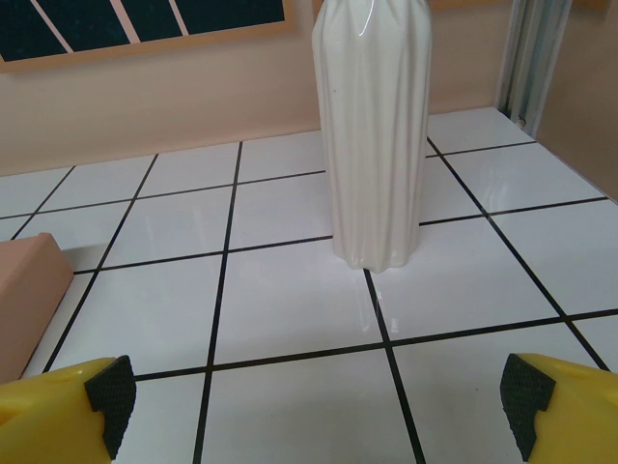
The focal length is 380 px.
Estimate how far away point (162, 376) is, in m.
0.21
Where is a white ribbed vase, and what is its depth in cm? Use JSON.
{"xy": [372, 43], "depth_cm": 16.6}
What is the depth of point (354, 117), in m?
0.19
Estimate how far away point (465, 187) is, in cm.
32.1
